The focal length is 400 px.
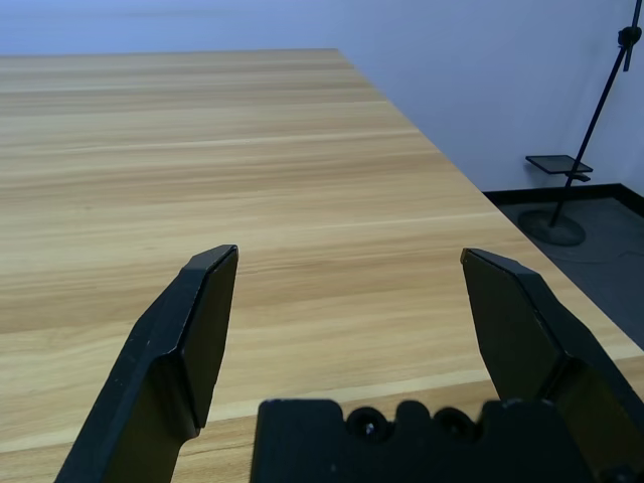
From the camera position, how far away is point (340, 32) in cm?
114.3

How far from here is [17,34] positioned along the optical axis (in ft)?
2.803

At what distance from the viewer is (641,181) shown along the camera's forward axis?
5.606 ft
